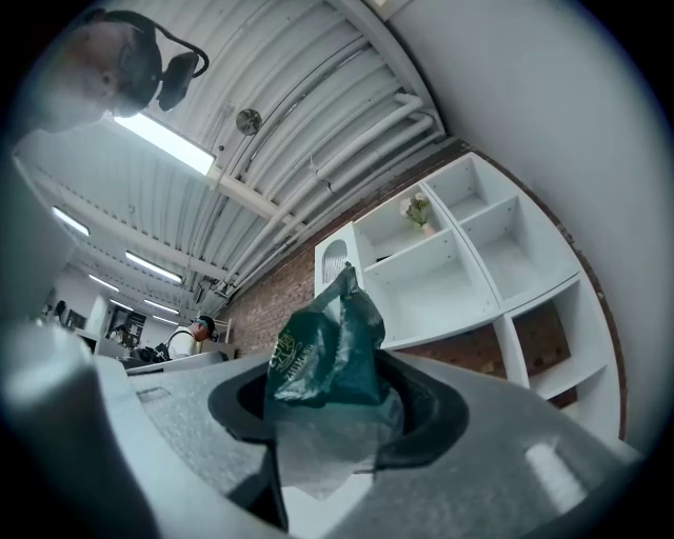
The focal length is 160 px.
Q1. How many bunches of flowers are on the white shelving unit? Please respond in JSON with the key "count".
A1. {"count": 1}

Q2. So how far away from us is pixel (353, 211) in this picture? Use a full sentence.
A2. From where the picture was taken, pixel (353, 211) is about 153.4cm away.

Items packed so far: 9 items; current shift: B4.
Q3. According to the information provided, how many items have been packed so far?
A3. A total of 9 items have been packed so far.

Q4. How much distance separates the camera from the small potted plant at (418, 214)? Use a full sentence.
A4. The distance from the camera to the small potted plant at (418, 214) is 68.9cm.

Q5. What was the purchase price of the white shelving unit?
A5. The photo cannot show that.

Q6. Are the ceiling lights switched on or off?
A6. The ceiling lights are switched on.

